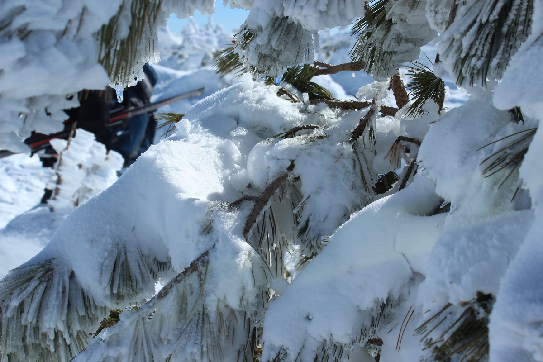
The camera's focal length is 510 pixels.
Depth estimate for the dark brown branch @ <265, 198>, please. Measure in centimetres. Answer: Around 70.4cm.
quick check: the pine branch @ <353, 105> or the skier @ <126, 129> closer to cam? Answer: The pine branch, it seems.
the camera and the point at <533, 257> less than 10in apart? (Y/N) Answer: N
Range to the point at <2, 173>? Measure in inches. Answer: The depth is 114.6in.
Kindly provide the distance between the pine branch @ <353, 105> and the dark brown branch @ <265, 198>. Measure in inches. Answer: That's roughly 12.1in.
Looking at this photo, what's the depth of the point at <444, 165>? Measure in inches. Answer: Maybe 22.0in.
